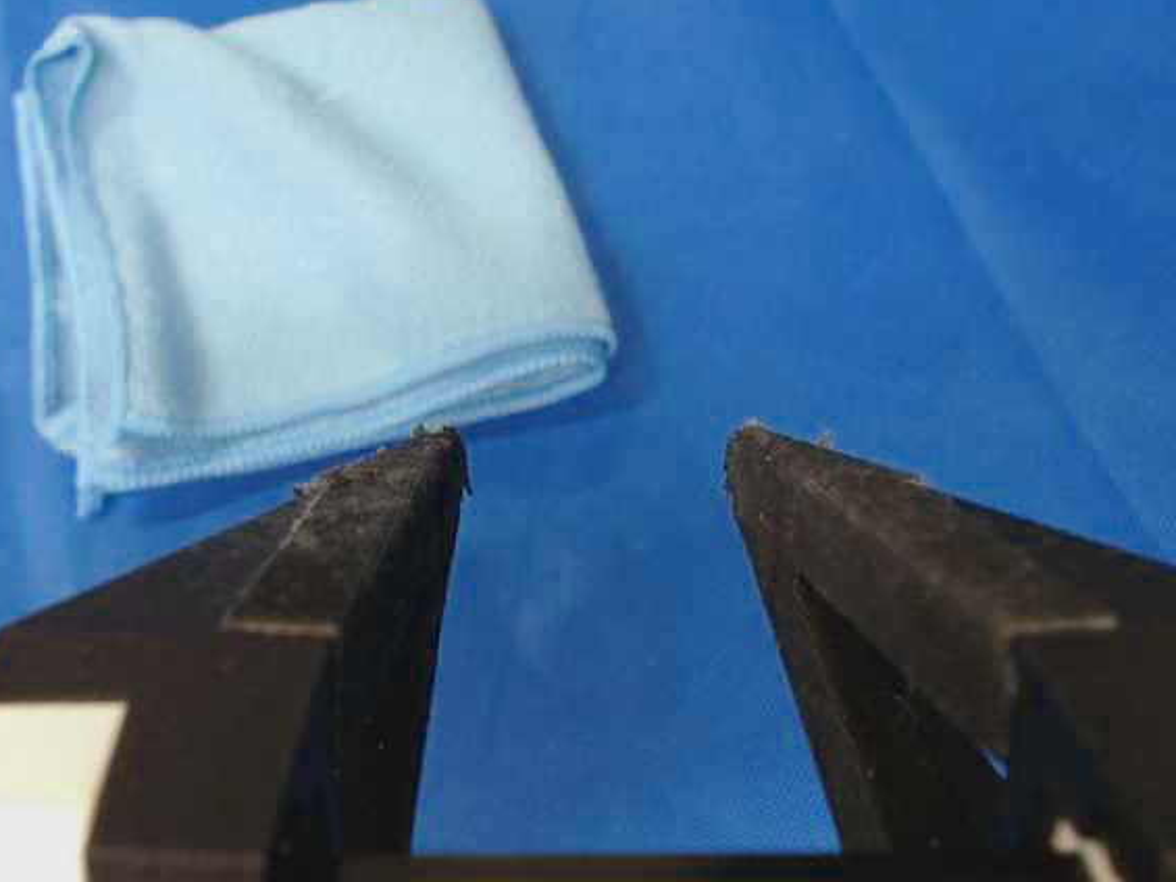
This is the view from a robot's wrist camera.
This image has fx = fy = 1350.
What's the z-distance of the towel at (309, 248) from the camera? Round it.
37cm

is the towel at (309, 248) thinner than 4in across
no

